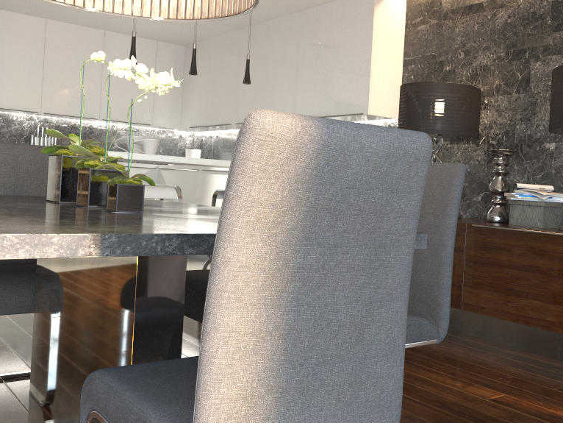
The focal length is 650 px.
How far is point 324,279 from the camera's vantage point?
1.03 m

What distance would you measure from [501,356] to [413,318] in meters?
1.73

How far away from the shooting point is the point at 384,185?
1.05 m

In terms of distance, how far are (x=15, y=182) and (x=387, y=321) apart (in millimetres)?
2150

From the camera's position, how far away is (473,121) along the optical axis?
4.36m

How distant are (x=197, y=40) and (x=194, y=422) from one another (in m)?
7.35

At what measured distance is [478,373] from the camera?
10.0ft

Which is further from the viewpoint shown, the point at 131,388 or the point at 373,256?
the point at 131,388

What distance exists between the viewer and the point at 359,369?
109 cm

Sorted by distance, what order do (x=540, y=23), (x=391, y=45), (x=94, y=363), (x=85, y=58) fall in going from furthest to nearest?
(x=85, y=58)
(x=391, y=45)
(x=540, y=23)
(x=94, y=363)

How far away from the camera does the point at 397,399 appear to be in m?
1.16

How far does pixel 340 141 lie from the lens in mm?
977

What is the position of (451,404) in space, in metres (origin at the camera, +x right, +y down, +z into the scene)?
(0.69, 0.79, 2.59)

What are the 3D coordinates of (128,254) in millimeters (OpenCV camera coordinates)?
(-260, 73, 1181)

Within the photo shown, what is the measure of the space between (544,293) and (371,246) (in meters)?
2.66

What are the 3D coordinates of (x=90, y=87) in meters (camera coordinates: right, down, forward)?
(-2.13, -1.42, 7.73)

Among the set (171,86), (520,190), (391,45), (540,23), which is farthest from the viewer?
(391,45)

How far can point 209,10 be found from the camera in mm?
2188

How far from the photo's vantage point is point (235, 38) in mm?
7173

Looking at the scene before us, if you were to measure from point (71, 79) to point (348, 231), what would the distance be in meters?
7.18

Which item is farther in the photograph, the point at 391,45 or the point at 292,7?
the point at 292,7

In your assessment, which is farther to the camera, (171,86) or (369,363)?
(171,86)

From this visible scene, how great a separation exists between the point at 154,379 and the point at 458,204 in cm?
114
